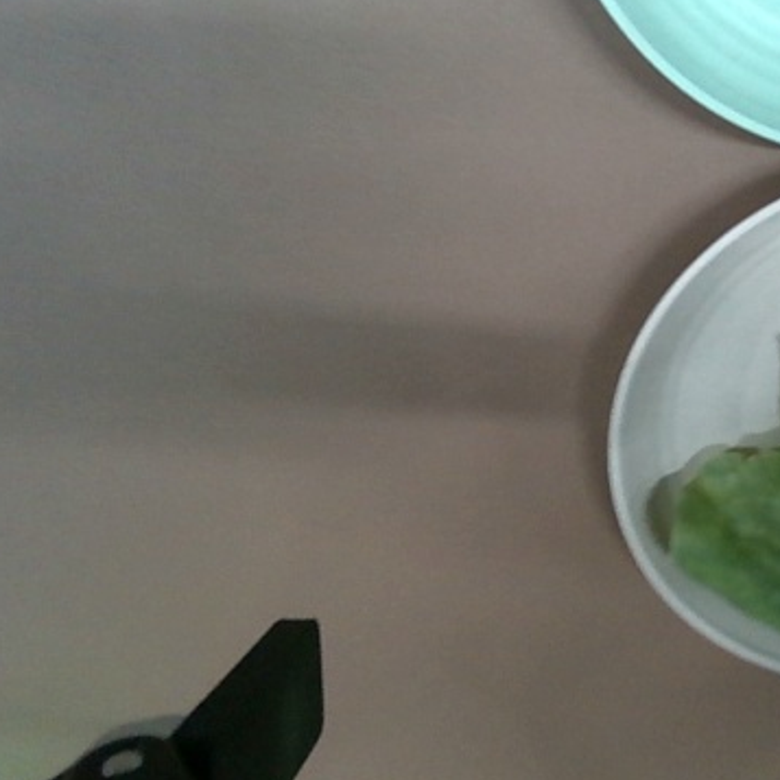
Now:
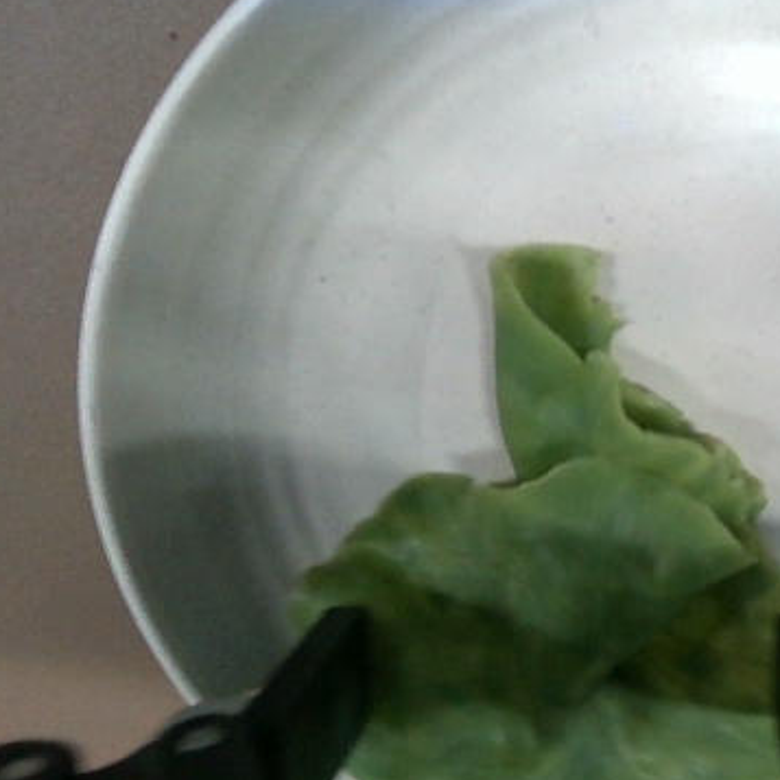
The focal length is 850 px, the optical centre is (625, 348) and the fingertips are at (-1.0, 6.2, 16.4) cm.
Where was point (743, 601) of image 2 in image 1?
out of view
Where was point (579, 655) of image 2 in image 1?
out of view
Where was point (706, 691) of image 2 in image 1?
out of view
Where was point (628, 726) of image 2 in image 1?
out of view
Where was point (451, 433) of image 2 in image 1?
[756, 423]
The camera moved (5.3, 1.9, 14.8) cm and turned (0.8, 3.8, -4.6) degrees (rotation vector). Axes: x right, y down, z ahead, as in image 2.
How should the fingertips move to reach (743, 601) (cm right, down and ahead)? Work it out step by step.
Same point in image 1: out of view, so can't triangulate
Depth by eye ≈ 14.6 cm
Right of the camera = (x - centre x) * depth / focal length = (743 - 625) * 14.6 / 850 = 2.0 cm
Down from the camera = (y - centre y) * depth / focal length = (601 - 348) * 14.6 / 850 = 4.3 cm
From the fingertips = (right, down, depth) - fingertips = (2.0, 4.3, 14.6) - (-1.0, 6.2, 16.4) = (3.0, -1.9, -1.8) cm
Would closing now pinch that exact spot? no
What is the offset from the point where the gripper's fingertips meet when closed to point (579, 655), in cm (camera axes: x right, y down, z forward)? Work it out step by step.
Same point in image 1: out of view, so can't triangulate
Depth by eye ≈ 14.1 cm
Right of the camera = (x - centre x) * depth / focal length = (579 - 625) * 14.1 / 850 = -0.8 cm
Down from the camera = (y - centre y) * depth / focal length = (655 - 348) * 14.1 / 850 = 5.1 cm
From the fingertips = (right, down, depth) - fingertips = (-0.8, 5.1, 14.1) - (-1.0, 6.2, 16.4) = (0.2, -1.1, -2.3) cm
Would closing now pinch that exact spot? maybe
